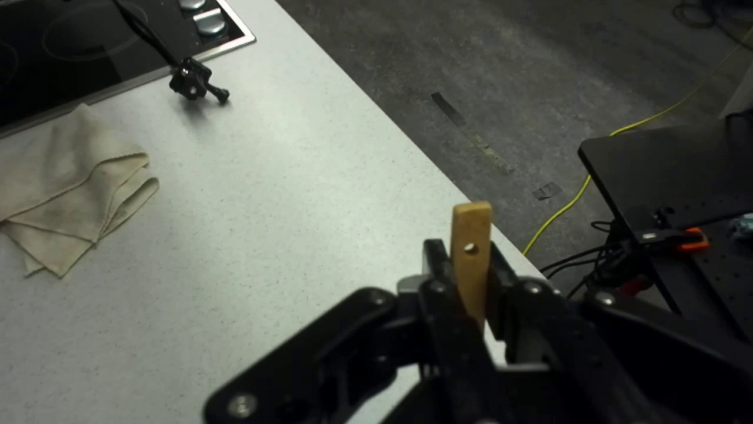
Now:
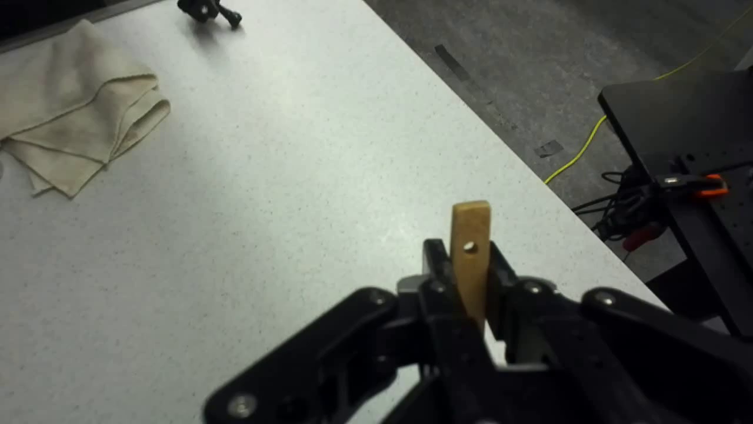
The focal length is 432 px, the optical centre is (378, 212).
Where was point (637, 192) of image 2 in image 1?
[620, 247]
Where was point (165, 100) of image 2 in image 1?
[154, 177]
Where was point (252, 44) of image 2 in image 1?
[238, 118]
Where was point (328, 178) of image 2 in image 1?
[306, 249]
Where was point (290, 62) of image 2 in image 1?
[274, 135]
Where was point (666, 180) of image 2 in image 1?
[644, 236]
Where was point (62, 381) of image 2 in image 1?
out of view
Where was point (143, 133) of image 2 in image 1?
[132, 211]
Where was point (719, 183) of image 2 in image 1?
[699, 236]
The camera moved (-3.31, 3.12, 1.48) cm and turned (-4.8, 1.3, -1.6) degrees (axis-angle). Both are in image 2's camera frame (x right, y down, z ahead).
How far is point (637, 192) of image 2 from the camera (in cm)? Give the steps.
Match in image 1: (620, 247)
Lens distortion: small
Corrected for the turn = (620, 247) rotated by (4.8, -1.3, 1.6) degrees = (606, 217)
Parallax in x = 606 − 637 = -31 px
Pixels from centre = 606 − 378 = 228 px
Depth = (focal length × move right − pixels from centre × move ahead) ÷ parallax = (432 × (-3.31) − 228 × 1.48) ÷ (-31) = (-1429.92 − 337.44) ÷ (-31) = -1767.36 ÷ (-31) = 57.0 cm
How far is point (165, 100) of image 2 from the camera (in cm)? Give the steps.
Match in image 1: (154, 177)
Lens distortion: small
Corrected for the turn = (154, 177) rotated by (4.8, -1.3, 1.6) degrees = (140, 133)
Parallax in y = 133 − 100 = 33 px
Pixels from centre = 133 − 212 = -79 px
Depth = (focal length × move down − pixels from centre × move ahead) ÷ parallax = (432 × 3.12 − (-79) × 1.48) ÷ 33 = (1347.84 − (-116.92)) ÷ 33 = 1464.76 ÷ 33 = 44.4 cm
